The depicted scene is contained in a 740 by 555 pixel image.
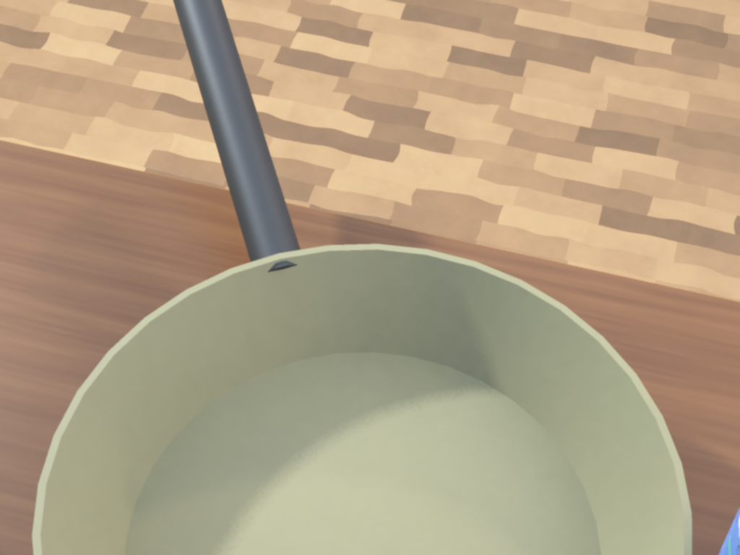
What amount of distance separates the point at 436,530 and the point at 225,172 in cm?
18.0

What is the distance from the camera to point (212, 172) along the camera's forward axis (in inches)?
65.34

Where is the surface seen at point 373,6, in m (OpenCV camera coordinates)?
(0.005, -0.358, 1.838)

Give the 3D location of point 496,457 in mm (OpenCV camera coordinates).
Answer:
(51, 73, 567)

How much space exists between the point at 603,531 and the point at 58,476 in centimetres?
21.1

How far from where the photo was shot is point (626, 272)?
157.0 cm

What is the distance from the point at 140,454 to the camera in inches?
22.01

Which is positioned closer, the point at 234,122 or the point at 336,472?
the point at 336,472

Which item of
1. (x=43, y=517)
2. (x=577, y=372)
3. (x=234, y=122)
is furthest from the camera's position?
(x=234, y=122)

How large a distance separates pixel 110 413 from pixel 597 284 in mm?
225

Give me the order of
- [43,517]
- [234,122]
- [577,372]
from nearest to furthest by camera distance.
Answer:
[43,517] → [577,372] → [234,122]

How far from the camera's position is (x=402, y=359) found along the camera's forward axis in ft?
1.96

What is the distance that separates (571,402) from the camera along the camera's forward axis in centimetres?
56.4

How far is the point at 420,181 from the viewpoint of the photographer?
5.421ft

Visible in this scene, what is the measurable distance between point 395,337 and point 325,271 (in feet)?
0.14

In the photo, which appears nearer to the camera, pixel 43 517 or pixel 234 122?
pixel 43 517

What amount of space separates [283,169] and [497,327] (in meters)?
1.10

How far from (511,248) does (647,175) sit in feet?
0.67

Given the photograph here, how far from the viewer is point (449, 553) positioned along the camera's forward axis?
21.30 inches

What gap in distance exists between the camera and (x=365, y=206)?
162.8cm

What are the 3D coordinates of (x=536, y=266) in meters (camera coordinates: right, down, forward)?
(0.076, -0.005, 0.632)

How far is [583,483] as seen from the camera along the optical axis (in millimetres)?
559
